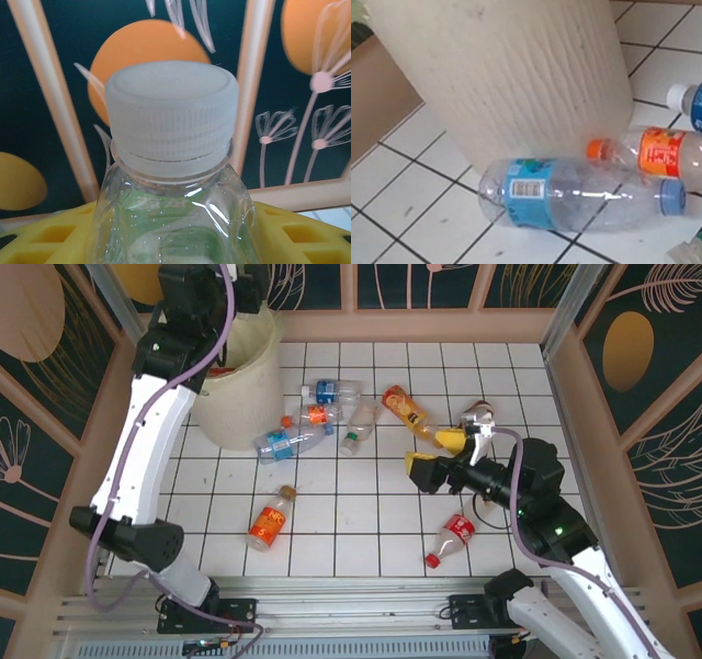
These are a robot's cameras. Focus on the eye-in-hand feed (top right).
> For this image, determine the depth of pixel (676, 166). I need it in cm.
Roughly 48.8cm.
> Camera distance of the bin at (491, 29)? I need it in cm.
Roughly 46.7cm.
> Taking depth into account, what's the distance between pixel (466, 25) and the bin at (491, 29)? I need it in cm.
Roughly 2.3cm.
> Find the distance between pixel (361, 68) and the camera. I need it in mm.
Roughly 853mm.
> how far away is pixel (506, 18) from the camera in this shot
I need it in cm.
Roughly 46.4cm.
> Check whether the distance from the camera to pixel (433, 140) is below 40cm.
No.
